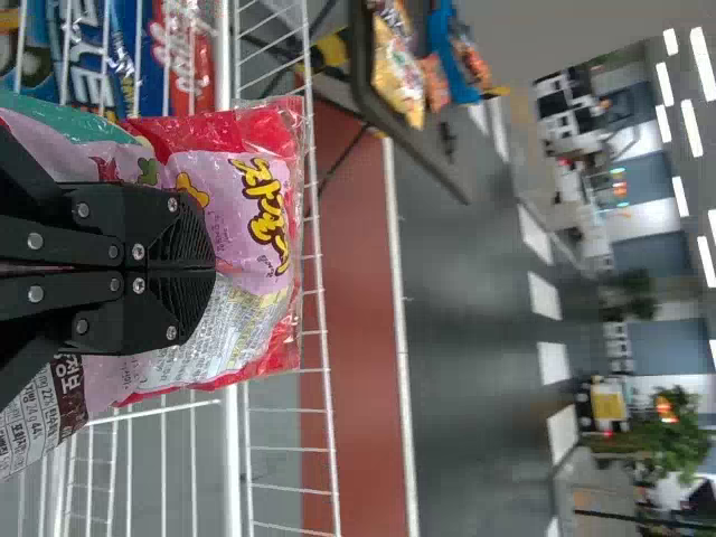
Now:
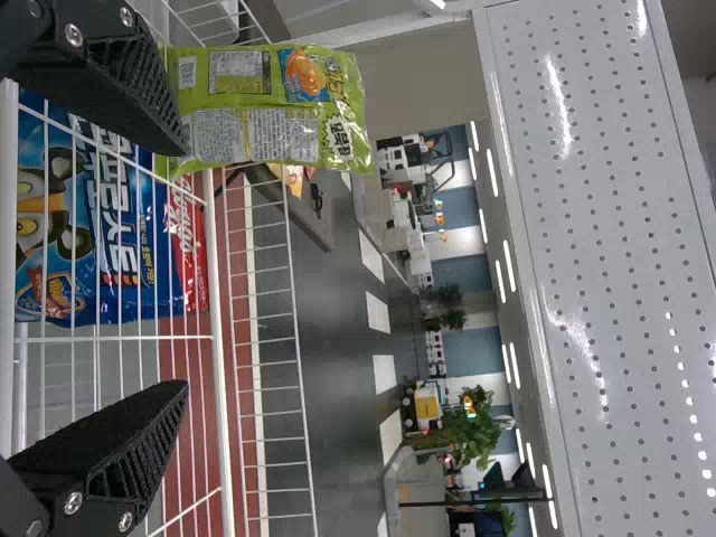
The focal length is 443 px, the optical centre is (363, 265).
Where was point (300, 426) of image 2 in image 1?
[450, 414]
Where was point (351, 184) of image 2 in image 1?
[509, 156]
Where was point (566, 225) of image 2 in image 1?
out of view
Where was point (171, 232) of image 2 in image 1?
[164, 64]
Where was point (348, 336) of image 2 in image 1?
[507, 319]
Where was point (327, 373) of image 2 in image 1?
[481, 357]
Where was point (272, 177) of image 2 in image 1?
[384, 104]
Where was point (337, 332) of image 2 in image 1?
[494, 314]
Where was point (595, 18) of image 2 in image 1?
out of view
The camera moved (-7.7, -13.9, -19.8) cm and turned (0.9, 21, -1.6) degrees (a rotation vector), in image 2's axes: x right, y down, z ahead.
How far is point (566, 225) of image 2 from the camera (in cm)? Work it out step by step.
Match in image 1: out of view, so can't triangulate
Depth by eye ≈ 45.1 cm
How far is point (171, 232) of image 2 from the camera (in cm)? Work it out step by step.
Match in image 1: (164, 64)
Lens distortion: small
Without the rotation = (164, 64) rotated by (-0.9, -21, 1.6) degrees = (-71, 6)
Disparity in x = -71 − 171 = -242 px
Pixels from centre = -71 − 363 = -434 px
Depth = (focal length × move right − pixels from centre × move ahead) / disparity = (443 × (-7.7) − (-434) × (-19.8)) / (-242) = (-3411.1 − 8593.2) / (-242) = -12004.3 / (-242) = 49.6 cm
